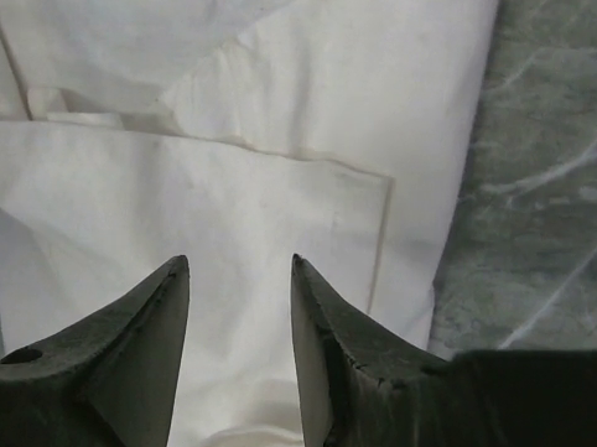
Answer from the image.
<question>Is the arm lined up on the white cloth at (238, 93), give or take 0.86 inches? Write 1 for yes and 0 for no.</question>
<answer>1</answer>
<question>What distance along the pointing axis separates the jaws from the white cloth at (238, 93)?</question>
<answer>3 inches</answer>
